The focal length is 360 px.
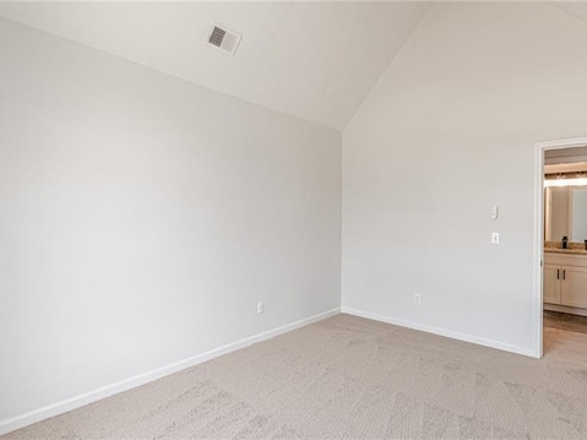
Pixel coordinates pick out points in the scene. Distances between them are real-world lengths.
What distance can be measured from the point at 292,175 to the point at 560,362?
121 inches

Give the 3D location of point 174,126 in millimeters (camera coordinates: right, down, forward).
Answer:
(-962, -754, 2953)

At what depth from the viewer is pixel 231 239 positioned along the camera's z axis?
11.3ft

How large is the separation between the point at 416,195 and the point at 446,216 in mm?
415

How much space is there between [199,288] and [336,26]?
2667mm

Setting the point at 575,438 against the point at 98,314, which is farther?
the point at 98,314

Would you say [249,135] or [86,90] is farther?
[249,135]

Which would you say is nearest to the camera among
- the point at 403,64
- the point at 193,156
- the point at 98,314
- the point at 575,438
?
the point at 575,438

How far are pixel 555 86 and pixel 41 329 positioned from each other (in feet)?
14.7

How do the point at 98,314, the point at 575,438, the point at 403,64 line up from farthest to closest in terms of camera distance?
the point at 403,64
the point at 98,314
the point at 575,438

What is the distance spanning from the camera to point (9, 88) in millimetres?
2139

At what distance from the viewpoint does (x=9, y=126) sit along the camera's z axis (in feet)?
7.04

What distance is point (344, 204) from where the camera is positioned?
4.76 metres

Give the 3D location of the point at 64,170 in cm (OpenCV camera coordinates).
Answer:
(-149, -32, 237)

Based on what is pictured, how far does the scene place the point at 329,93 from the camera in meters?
4.07

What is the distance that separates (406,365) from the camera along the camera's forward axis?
10.3ft

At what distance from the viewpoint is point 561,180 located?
5244 mm

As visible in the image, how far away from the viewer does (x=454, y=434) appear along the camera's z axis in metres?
2.17

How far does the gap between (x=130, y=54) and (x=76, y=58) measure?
358 mm

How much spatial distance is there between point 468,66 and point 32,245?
4.10 metres

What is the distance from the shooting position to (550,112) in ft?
10.8

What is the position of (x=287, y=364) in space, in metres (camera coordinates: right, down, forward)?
(-0.05, 1.26, 3.17)
